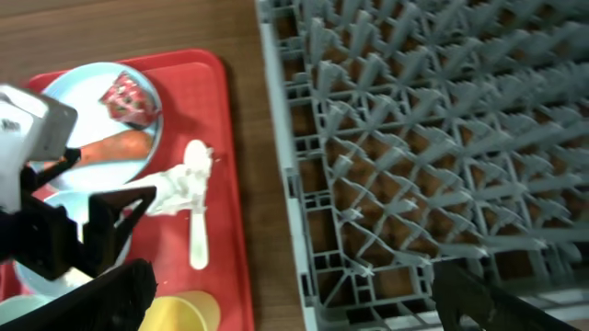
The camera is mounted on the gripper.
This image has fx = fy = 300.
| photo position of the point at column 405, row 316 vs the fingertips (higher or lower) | lower |
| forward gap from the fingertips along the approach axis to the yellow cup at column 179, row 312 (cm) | 17.1 |
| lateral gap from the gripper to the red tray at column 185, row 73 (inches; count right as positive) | -6.0 |
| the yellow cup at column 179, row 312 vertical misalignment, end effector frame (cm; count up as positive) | -23.0 |
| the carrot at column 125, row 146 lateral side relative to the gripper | left |
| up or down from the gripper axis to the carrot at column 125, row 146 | down |
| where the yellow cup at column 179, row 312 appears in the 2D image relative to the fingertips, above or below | below |
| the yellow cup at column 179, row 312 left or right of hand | left |
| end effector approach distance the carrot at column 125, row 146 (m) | 0.260 |
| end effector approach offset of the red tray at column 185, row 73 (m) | 0.361 |
